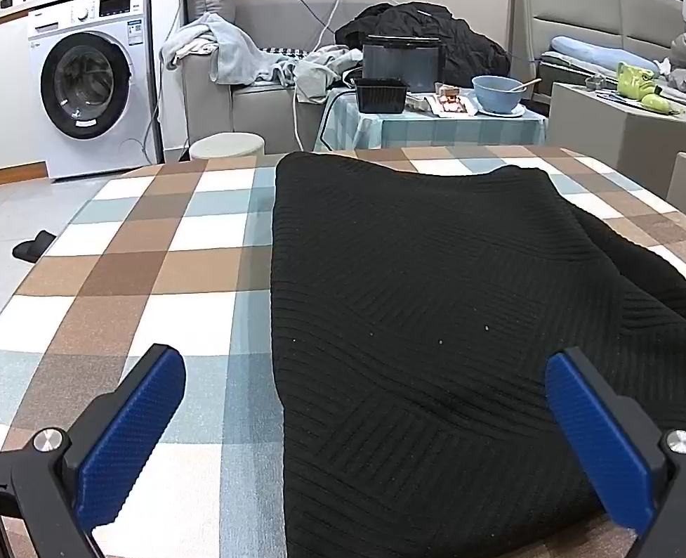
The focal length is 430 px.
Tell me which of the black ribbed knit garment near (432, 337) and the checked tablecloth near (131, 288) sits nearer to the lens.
That would be the black ribbed knit garment.
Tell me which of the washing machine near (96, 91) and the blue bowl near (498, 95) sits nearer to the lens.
That would be the blue bowl.
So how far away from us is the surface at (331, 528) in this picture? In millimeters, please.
Around 143mm.
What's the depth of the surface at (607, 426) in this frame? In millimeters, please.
Maybe 75mm.
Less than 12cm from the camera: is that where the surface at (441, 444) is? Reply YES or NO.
NO
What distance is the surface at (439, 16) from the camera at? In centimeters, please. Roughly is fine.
That's 187cm.
